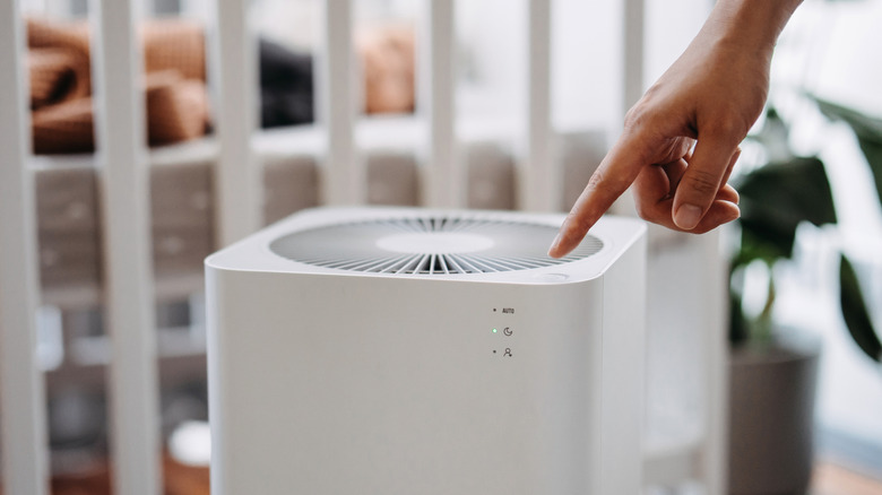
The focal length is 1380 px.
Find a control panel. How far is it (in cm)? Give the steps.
Position in the image: (503, 332)
Opposite edges: (502, 306), (503, 358)
Span in the image = sqrt((503 - 502)^2 + (358 - 306)^2) = 52 px
True span ≈ 2.8 cm
Depth = focal length * true span / span in the image = 1380 * 2.8 / 52 = 74.3 cm
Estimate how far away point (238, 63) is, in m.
1.06
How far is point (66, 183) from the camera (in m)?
1.07
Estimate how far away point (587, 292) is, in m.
0.75
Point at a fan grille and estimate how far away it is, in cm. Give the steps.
Position in the image: (430, 245)
Opposite edges: (271, 245), (602, 245)
Span in the image = 602 - 271 = 331 px
True span ≈ 20.3 cm
Depth = focal length * true span / span in the image = 1380 * 20.3 / 331 = 84.6 cm
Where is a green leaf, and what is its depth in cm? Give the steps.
Position in the image: (780, 207)
Opposite edges: (734, 263), (820, 161)
Span in the image = sqrt((820 - 734)^2 + (263 - 161)^2) = 133 px
True span ≈ 12.6 cm
Depth = focal length * true span / span in the image = 1380 * 12.6 / 133 = 130.7 cm
